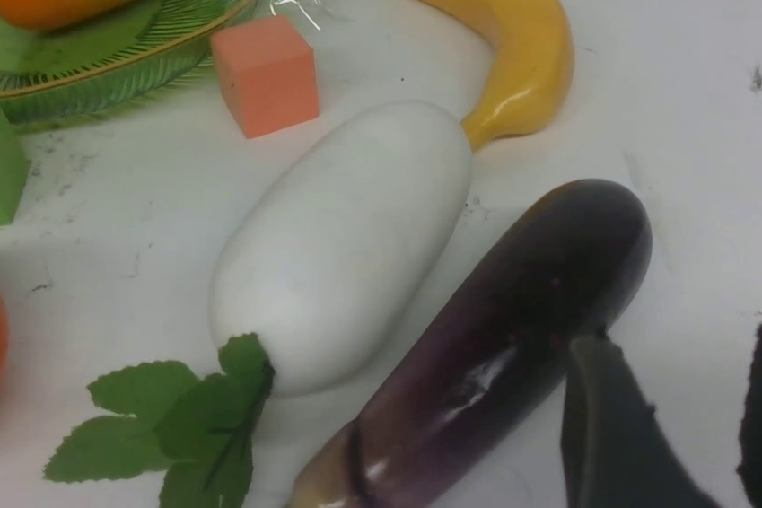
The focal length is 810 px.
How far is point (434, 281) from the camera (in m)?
0.288
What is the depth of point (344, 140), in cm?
27.0
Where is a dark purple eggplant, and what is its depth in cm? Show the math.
Location: (547, 291)
Edge pixels: (431, 324), (530, 410)
Size in pixels = sqrt((530 - 431)^2 + (410 - 324)^2) = 131 px
Physical size ≈ 3.6 cm
Depth = focal length * physical size / size in pixels = 810 * 3.6 / 131 = 22.3 cm
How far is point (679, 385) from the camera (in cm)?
25.6
